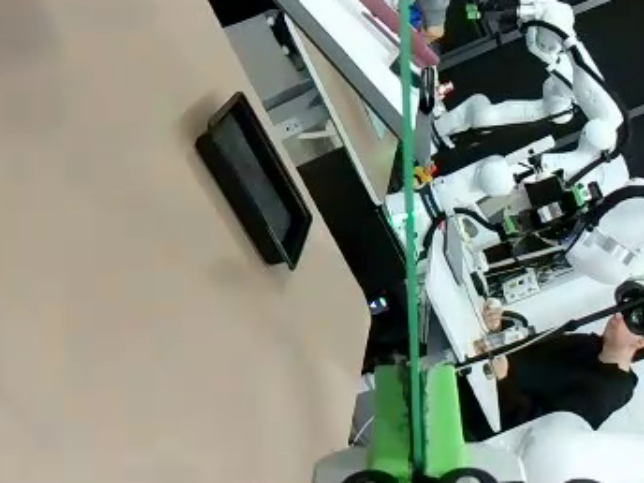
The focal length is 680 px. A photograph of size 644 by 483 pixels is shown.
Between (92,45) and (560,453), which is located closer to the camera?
(92,45)

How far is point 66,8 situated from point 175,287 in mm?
266

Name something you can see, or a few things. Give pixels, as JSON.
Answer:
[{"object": "PCB", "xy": [407, 118]}]

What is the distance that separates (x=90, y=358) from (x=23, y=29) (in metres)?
0.263

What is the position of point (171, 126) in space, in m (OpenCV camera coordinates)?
(-0.155, -0.115, 0.673)

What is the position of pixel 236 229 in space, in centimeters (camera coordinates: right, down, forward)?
(-9.2, -1.3, 72.6)

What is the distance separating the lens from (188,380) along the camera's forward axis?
538 mm

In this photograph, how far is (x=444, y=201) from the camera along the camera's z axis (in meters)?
1.957

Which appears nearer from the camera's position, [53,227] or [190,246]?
[53,227]

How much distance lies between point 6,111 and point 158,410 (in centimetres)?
24.3

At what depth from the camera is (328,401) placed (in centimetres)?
76.1

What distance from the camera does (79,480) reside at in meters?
0.384

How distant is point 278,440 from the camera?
0.626 meters

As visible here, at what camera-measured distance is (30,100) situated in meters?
0.477

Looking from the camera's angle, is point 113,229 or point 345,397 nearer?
point 113,229

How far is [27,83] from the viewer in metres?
0.477

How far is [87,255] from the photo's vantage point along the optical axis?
1.576ft

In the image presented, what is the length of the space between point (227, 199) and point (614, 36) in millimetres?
4237
